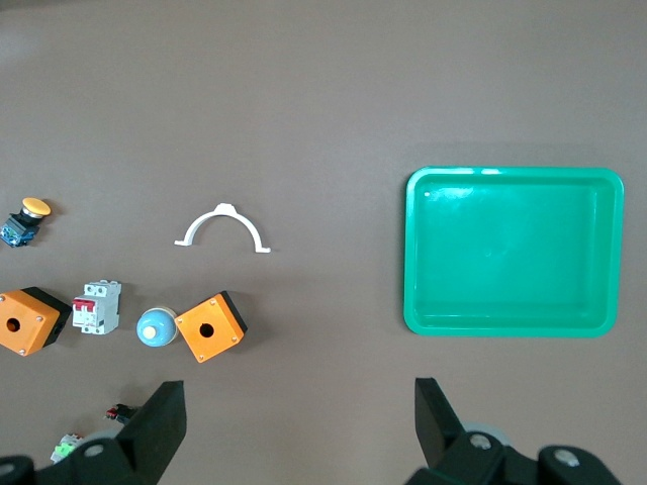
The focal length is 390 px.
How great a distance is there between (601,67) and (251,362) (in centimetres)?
72.8

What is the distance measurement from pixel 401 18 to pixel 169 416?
647mm

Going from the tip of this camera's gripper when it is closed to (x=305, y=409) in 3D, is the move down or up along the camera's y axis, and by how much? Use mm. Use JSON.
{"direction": "down", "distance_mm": 218}

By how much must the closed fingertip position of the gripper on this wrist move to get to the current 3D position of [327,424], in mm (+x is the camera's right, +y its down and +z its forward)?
(13, 244, 490)

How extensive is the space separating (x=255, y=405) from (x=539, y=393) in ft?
1.551

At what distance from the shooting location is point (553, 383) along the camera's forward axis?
640mm

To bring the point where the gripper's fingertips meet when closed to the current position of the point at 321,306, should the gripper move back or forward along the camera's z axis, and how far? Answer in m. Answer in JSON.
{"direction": "forward", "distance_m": 0.477}

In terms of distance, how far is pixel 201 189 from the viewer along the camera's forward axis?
630 millimetres

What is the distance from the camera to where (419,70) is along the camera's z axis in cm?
60.9

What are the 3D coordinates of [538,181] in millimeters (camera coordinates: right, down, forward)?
(331, -98, 607)

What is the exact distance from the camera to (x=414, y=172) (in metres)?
0.621

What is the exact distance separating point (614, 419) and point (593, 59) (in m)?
0.584

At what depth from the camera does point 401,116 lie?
2.019 feet

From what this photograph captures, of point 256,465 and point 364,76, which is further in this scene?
point 256,465

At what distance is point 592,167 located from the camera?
2.016ft

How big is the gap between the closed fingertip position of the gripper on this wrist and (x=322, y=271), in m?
0.473

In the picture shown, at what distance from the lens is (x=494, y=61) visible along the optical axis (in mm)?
606

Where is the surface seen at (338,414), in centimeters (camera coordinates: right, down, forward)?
(2.0, 28.6, 65.2)

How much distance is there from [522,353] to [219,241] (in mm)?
527

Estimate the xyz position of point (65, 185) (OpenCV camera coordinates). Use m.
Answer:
(-0.426, -0.096, 0.634)

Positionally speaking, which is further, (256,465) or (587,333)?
(256,465)

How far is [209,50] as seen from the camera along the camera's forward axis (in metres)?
0.613

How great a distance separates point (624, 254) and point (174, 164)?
29.04 inches

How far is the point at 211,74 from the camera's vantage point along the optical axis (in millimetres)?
616
